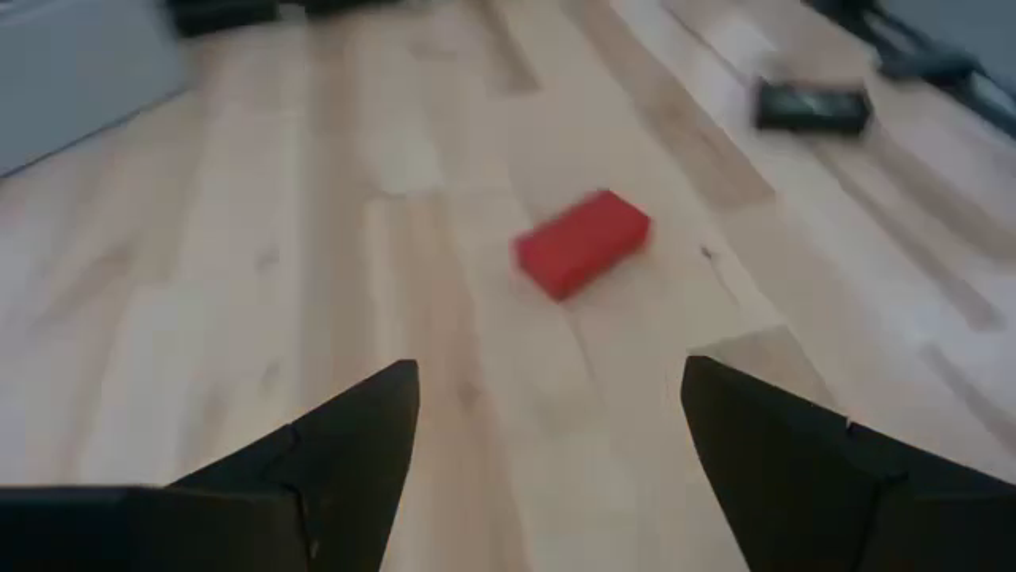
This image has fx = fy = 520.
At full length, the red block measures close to 6.5 cm.
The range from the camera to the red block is 25.1 cm.
